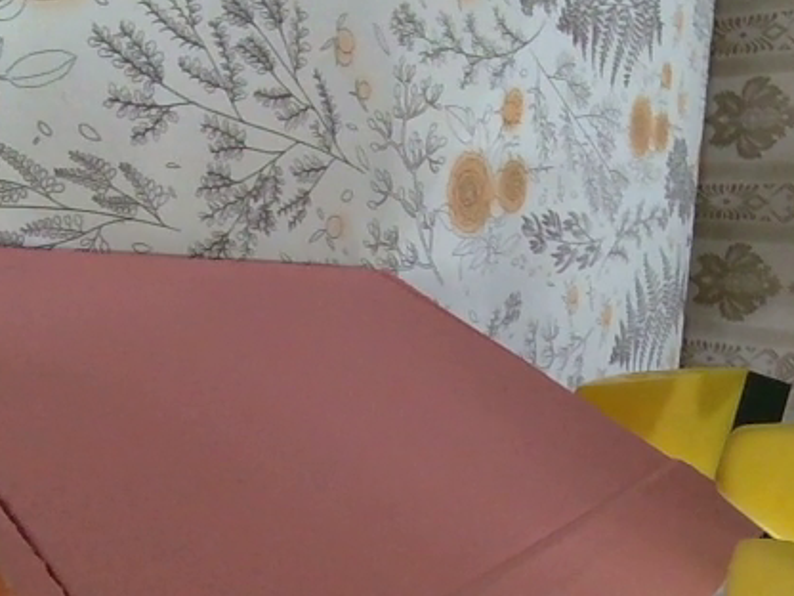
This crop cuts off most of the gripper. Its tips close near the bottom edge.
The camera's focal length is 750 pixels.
Q: Is the pink box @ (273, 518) positioned to the left or right of the gripper in this frame? Reply in plain English.
A: With the gripper as reference, the pink box sits to the left.
Q: Robot, how far forward along the tool axis is the pink box from your fingertips? Reply in plain English.
A: Moving straight along its axis, the tool tip reaches the level of the pink box after 2.2 centimetres.
